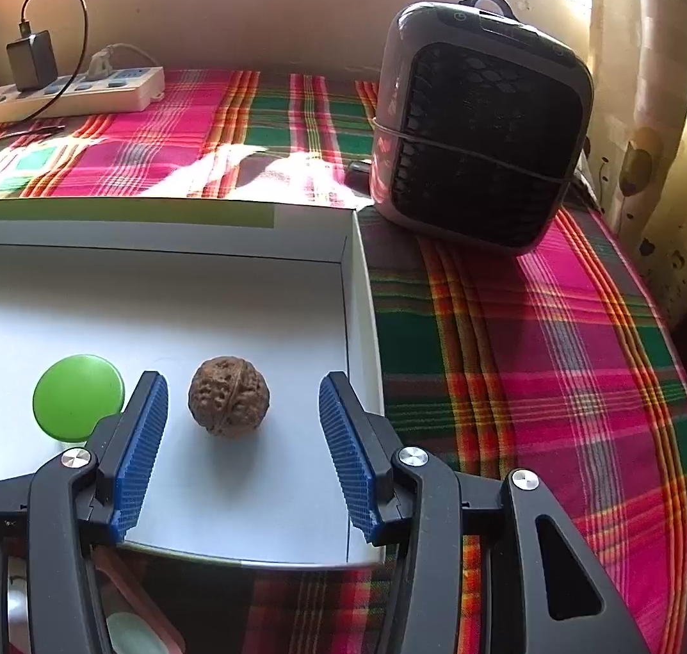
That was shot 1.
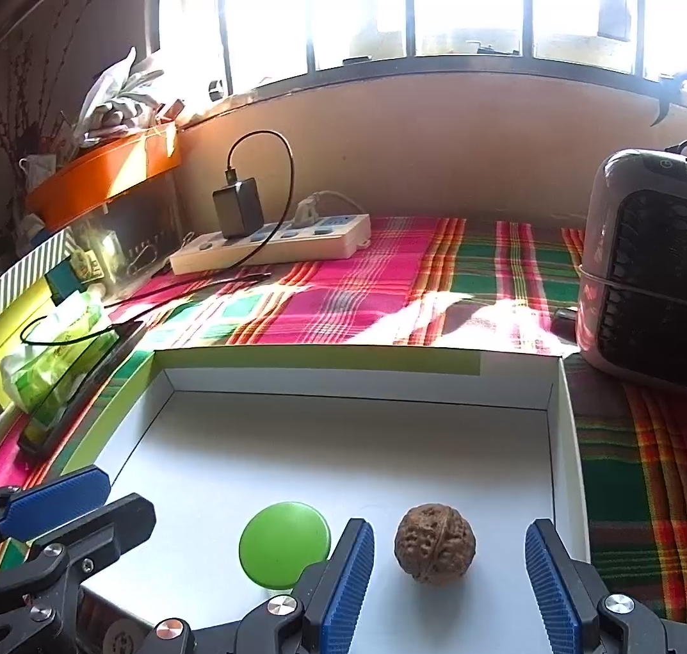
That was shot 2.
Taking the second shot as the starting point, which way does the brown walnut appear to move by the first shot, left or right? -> left
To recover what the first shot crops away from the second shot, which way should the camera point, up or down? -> up
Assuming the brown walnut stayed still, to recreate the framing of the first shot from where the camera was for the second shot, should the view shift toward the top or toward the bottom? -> toward the bottom
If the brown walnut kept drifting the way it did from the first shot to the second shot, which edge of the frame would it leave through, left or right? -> right
